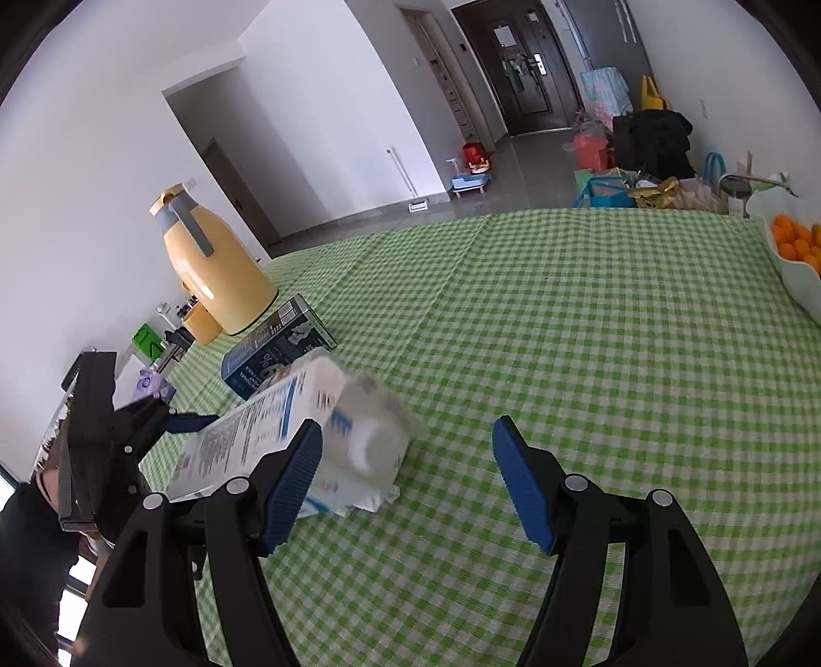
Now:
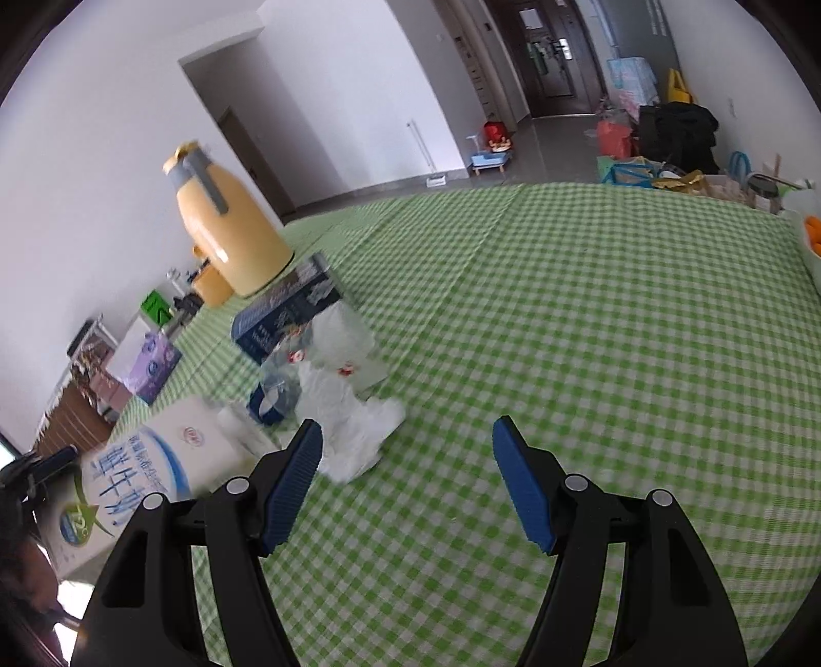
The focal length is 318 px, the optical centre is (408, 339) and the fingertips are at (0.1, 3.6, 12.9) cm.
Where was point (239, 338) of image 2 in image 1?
[228, 378]
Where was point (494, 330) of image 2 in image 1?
[460, 362]
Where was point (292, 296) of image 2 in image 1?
[274, 337]
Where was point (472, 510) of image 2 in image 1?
[467, 517]
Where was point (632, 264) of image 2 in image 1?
[592, 289]
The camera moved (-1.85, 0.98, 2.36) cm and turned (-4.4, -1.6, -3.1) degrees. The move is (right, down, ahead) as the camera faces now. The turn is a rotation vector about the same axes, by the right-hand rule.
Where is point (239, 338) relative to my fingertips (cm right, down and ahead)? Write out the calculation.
In image 1: (228, 378)
Lens distortion: too large to triangulate
Depth by eye ≈ 30.4 cm
Right of the camera ≈ -18.0 cm
Down from the camera ≈ -0.2 cm
From the fingertips = (right, down, depth) - fingertips = (-18.0, -0.2, 30.4) - (0.1, 3.6, 12.9) = (-18.1, -3.8, 17.5) cm
Is that point where the fingertips would close? no
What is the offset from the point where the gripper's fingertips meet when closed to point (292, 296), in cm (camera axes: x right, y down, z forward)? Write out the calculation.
In image 1: (274, 337)
Lens distortion: too large to triangulate
Depth by eye ≈ 30.8 cm
Right of the camera ≈ -11.9 cm
Down from the camera ≈ -4.5 cm
From the fingertips = (right, down, depth) - fingertips = (-11.9, -4.5, 30.8) - (0.1, 3.6, 12.9) = (-12.0, -8.1, 17.9) cm
Is that point where the fingertips would close? no
